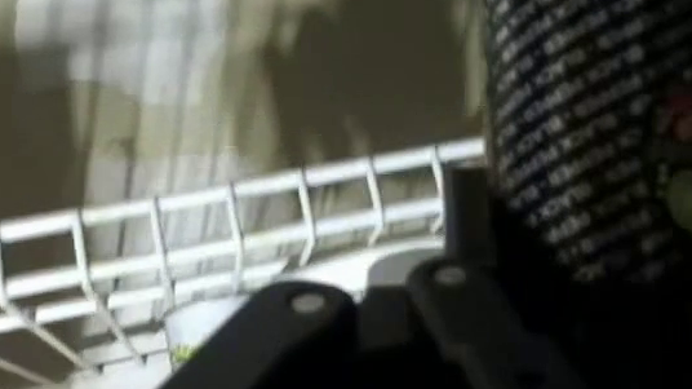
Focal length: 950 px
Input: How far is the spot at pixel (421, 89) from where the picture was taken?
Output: 0.734 m
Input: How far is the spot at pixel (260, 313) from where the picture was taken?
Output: 0.118 m
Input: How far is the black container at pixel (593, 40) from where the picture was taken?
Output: 0.141 m
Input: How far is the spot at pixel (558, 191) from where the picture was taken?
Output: 0.143 m
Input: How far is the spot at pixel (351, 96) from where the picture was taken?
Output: 0.726 m
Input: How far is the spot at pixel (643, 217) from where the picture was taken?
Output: 0.140 m
